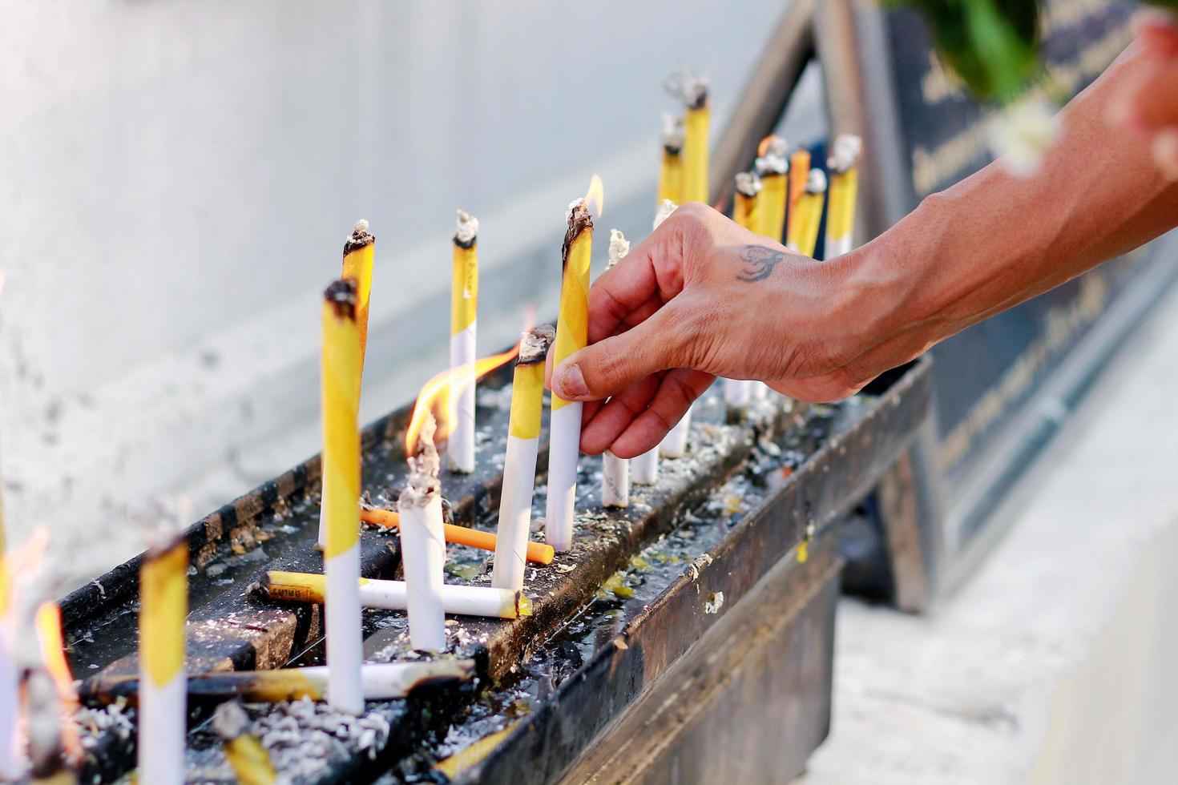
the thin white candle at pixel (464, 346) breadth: 1 cm
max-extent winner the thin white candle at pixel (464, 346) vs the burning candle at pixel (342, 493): the burning candle
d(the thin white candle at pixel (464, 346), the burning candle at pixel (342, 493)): 21 cm
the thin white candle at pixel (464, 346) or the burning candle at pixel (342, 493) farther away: the thin white candle
